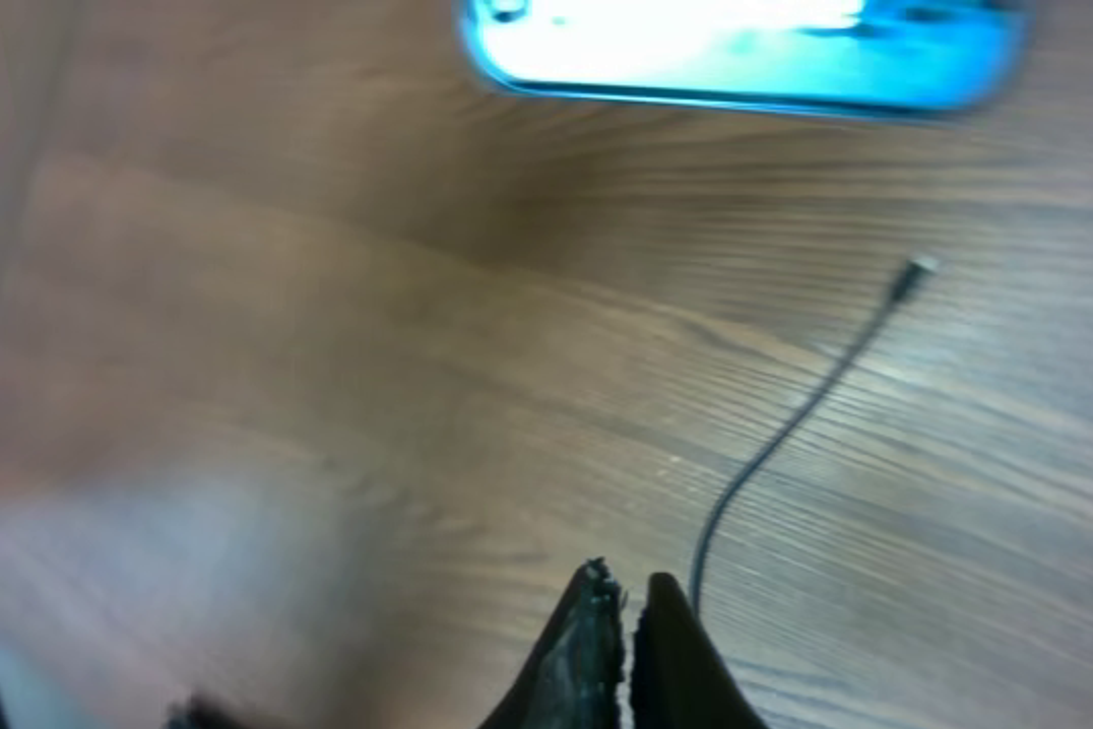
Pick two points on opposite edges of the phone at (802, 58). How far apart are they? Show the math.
Physical span ≈ 34.1 cm
Edge pixels: (474, 58), (1018, 58)
Apparent span = 1018 - 474 = 544 px
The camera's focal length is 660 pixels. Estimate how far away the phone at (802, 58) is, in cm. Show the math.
Distance = focal length * physical span / apparent span = 660 * 34.1 / 544 = 41.4 cm
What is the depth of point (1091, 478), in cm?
30.6
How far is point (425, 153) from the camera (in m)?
0.467
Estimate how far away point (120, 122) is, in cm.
59.7
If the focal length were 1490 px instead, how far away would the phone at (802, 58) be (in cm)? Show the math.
Distance = focal length * physical span / apparent span = 1490 * 34.1 / 544 = 93.4 cm
